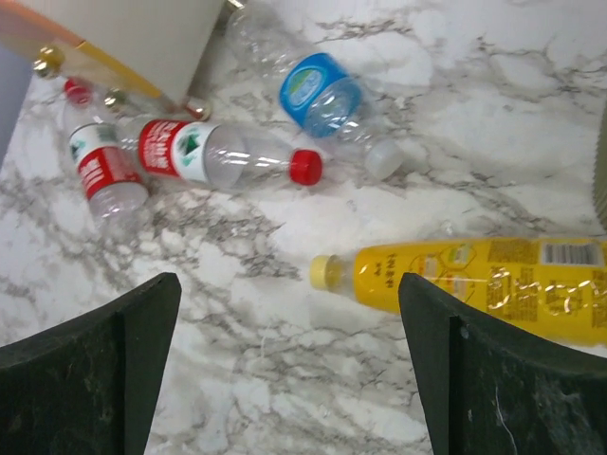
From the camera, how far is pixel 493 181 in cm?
32.8

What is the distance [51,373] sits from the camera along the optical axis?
75mm

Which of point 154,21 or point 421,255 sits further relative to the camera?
point 154,21

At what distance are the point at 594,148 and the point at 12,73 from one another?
0.79m

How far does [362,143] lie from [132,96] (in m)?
0.24

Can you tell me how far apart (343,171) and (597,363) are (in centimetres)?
32.7

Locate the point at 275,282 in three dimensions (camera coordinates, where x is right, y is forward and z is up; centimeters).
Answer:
(-2.7, 39.7, -5.3)

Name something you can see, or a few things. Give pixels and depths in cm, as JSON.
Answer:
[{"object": "blue-labelled bottle", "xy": [321, 93], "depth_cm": 34.3}]

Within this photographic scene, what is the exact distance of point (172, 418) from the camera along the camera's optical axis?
1.383 feet

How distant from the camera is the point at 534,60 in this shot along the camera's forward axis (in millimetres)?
331

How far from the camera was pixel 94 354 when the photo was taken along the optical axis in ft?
0.29

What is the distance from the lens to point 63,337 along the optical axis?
88 mm

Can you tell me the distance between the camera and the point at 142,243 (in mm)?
480

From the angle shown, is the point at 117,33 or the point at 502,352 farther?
the point at 117,33

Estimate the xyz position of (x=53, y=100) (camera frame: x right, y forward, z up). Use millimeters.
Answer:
(-370, 607, 188)

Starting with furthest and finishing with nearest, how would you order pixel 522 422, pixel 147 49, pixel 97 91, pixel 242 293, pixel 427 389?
pixel 97 91 → pixel 242 293 → pixel 147 49 → pixel 427 389 → pixel 522 422

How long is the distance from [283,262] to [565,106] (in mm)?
270

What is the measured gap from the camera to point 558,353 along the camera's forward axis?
0.08m
